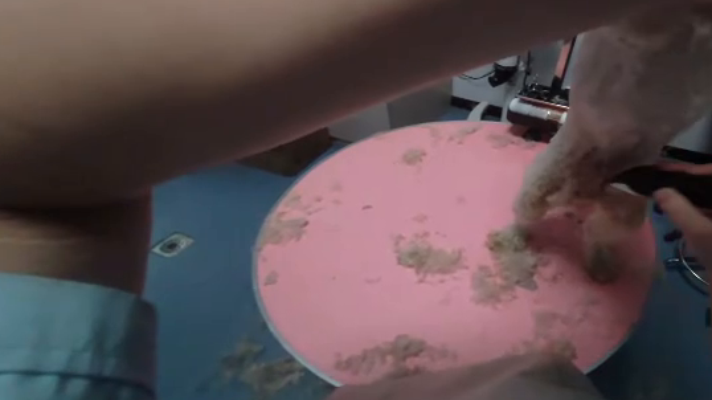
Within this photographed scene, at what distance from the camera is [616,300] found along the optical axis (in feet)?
2.12

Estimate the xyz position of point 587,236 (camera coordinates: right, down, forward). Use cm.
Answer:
(38.2, 9.8, 67.2)

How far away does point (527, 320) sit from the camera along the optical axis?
0.67 m

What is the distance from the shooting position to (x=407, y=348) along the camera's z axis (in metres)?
0.69

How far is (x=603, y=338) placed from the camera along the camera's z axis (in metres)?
0.62

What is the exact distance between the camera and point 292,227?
0.89 metres

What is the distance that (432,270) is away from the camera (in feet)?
2.46

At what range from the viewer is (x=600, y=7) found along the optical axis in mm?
75

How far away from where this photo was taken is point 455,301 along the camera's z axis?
71.4 cm

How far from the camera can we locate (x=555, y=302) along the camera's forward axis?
0.68m
